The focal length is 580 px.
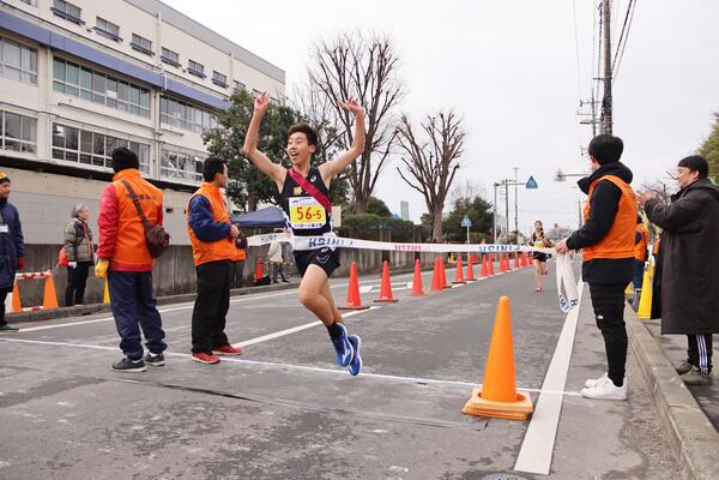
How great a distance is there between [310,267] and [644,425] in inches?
99.4

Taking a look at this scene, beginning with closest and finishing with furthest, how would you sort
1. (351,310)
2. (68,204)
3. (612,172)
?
(612,172) < (351,310) < (68,204)

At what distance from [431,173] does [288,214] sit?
114 feet

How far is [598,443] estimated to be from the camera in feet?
10.9

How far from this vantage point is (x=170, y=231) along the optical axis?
31.9m

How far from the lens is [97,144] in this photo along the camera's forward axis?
29.8 m

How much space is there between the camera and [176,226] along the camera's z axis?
106 ft

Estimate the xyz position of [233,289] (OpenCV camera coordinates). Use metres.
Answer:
(-3.19, 1.26, 14.62)

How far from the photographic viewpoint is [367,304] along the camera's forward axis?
10.9m

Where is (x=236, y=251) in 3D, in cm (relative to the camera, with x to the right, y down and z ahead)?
(-121, 11, 570)

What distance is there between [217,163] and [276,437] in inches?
121

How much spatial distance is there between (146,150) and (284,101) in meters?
10.8

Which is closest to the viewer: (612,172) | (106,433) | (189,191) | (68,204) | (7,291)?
(106,433)

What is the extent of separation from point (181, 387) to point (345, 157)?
222 cm

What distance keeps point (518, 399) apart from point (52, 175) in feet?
87.5

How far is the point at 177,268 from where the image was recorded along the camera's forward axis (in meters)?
13.7

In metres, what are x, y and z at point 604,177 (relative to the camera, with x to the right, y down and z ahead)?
(1.72, -0.44, 4.07)

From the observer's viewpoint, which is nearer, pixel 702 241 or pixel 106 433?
pixel 106 433

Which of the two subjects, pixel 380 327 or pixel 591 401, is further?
pixel 380 327

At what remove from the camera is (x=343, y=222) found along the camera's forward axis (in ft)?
91.2

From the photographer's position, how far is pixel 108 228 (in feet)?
15.9

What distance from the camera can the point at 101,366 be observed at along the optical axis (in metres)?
5.07

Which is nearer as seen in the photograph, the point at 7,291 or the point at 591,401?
the point at 591,401
